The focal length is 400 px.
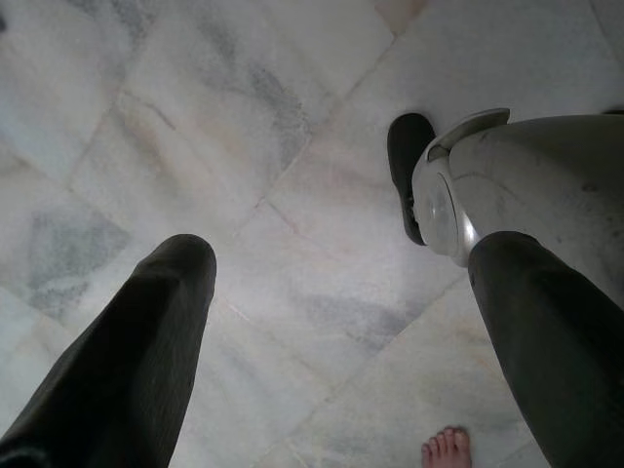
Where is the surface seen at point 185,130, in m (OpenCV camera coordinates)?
(-0.193, -0.154, 0.591)

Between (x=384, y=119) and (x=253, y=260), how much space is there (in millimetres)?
295

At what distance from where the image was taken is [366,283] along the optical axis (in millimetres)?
631

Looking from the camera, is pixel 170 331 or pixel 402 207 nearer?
pixel 170 331

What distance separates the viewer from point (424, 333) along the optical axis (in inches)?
25.33

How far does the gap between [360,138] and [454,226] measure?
1.145 ft

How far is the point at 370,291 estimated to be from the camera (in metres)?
0.63

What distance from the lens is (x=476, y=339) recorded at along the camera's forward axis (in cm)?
63.6

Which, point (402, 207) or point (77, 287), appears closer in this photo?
point (402, 207)

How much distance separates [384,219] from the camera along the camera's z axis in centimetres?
60.0

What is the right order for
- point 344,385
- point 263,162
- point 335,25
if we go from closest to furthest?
point 335,25
point 263,162
point 344,385

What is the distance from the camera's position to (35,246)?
0.68 meters

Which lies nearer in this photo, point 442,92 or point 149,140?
point 442,92

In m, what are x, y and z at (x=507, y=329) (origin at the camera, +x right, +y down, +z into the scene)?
(0.041, 0.021, 0.085)

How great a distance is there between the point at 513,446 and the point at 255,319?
0.50 metres

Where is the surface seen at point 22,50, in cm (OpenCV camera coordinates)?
(-43.2, -27.2, 58.6)

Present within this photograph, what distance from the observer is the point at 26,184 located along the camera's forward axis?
64.7 centimetres

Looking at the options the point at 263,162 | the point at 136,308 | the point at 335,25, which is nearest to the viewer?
the point at 136,308

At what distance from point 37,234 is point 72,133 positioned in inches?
7.60

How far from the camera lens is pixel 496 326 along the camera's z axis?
91 mm

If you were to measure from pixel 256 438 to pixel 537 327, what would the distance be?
771mm

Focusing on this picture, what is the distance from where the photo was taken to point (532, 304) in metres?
0.07

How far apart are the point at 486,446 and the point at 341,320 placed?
0.34 metres
